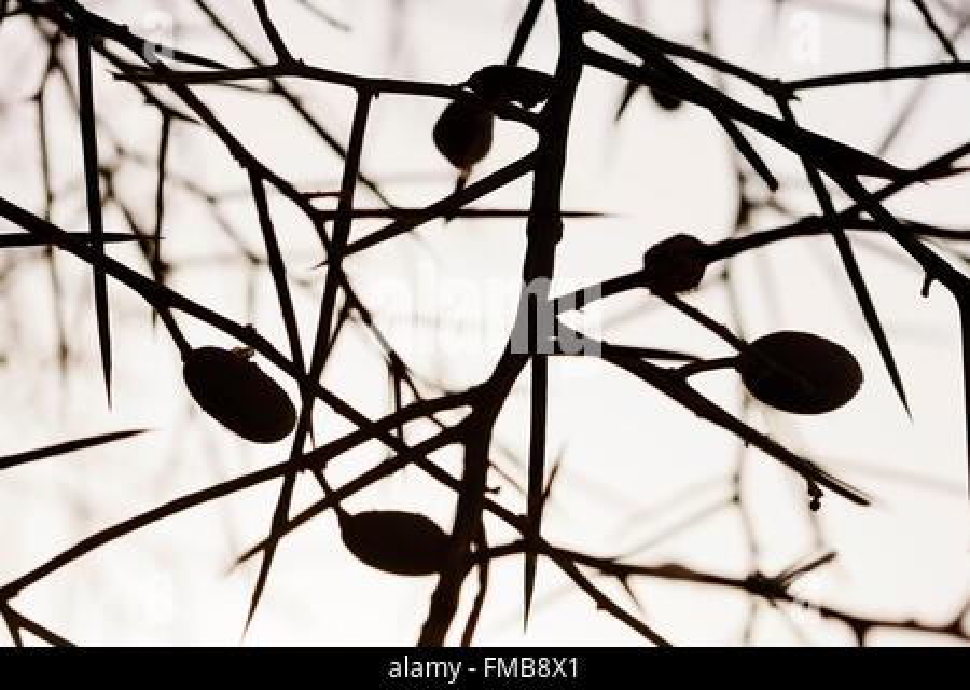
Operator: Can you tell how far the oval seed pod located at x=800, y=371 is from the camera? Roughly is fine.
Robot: 0.50 meters.
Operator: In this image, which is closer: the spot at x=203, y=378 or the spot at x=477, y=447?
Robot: The spot at x=477, y=447.
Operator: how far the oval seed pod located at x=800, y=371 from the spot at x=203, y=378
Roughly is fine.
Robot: 0.17 meters.
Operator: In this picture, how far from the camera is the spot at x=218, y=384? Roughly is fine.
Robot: 0.53 meters.
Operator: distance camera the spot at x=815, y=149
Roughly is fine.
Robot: 0.47 meters.
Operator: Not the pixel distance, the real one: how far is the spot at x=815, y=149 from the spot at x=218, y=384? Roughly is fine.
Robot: 0.18 meters.
